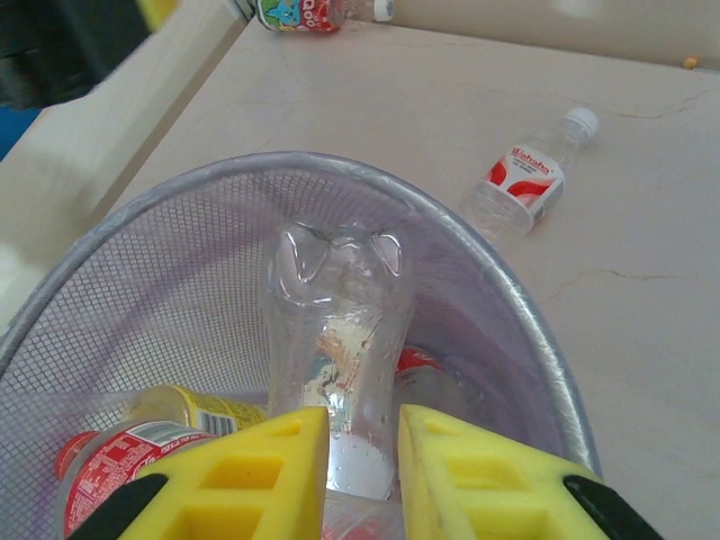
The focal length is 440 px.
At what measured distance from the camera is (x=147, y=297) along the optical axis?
25.8 centimetres

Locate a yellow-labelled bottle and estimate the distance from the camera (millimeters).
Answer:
(197, 411), 240 millimeters

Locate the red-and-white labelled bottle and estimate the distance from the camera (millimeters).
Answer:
(523, 181), 384 millimeters

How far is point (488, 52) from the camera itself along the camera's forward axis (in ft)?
1.746

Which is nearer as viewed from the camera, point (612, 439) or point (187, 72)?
point (612, 439)

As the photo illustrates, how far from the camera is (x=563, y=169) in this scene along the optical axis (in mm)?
396

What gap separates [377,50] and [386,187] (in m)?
0.497

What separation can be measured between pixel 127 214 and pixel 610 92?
1.547 feet

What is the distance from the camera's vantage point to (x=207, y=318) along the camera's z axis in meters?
0.283

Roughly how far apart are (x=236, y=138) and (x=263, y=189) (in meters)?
0.466

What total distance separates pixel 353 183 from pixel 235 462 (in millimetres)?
139

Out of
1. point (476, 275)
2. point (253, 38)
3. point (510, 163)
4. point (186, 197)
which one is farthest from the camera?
point (253, 38)

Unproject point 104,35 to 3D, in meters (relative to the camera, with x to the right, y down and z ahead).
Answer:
(-0.118, -0.109, 0.203)

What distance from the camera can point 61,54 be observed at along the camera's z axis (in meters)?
0.201

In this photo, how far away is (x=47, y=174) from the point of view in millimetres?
641

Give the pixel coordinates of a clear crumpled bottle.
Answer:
[339,326]

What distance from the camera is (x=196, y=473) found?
64 mm

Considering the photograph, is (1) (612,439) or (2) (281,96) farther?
(2) (281,96)

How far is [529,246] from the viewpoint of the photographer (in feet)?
1.387

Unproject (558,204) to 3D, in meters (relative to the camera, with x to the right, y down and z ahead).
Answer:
(0.195, -0.064, 0.429)
